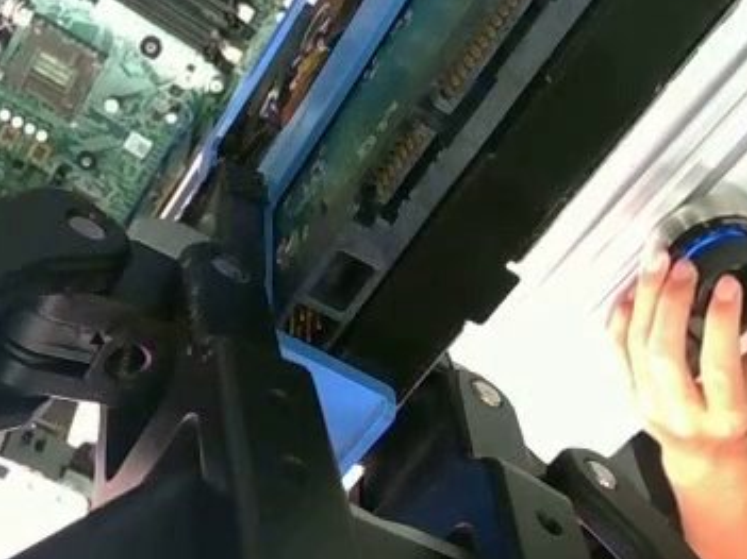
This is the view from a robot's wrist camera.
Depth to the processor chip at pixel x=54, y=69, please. 440 millimeters
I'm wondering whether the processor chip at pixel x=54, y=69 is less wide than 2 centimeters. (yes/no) no
